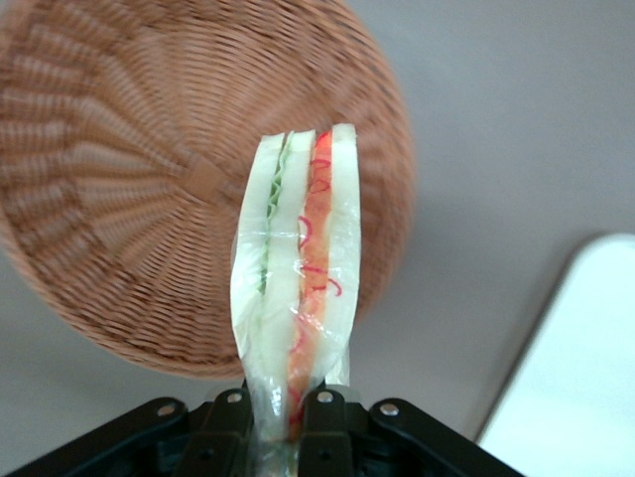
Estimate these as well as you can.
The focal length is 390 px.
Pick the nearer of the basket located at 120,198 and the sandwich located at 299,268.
The sandwich.
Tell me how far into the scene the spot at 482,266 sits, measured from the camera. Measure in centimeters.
Approx. 31.7 cm.
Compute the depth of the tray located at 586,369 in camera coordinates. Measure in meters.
Approx. 0.338 m.
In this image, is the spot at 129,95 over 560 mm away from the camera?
No.
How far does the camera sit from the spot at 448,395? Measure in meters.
Approx. 0.356 m.
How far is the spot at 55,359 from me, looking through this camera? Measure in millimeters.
Approx. 366 mm.
